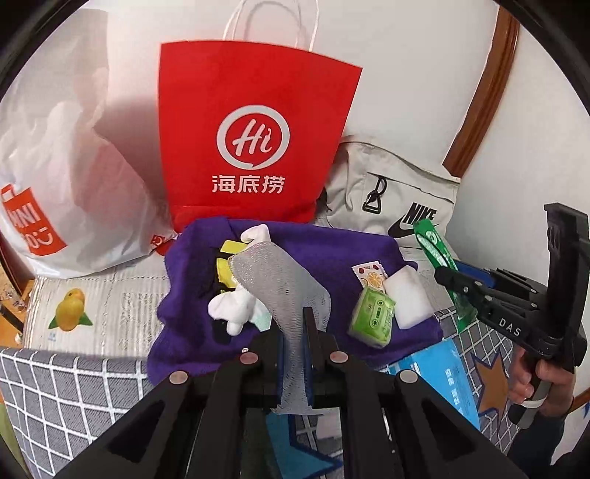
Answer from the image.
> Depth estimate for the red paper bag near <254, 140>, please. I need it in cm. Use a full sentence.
The distance from the camera to the red paper bag near <254, 140> is 23.8 centimeters.
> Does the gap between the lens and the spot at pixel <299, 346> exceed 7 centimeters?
Yes.
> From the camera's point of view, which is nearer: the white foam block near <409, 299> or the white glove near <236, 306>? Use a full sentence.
Of the white glove near <236, 306> and the white foam block near <409, 299>, the one nearer the lens is the white glove.
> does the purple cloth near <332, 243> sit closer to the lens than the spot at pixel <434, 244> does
No.
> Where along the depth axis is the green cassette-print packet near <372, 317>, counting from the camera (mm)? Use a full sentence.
The range from the camera to the green cassette-print packet near <372, 317> is 266 millimeters.
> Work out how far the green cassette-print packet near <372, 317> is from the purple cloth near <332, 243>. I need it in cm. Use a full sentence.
The distance from the green cassette-print packet near <372, 317> to the purple cloth near <332, 243> is 13.9 centimeters.
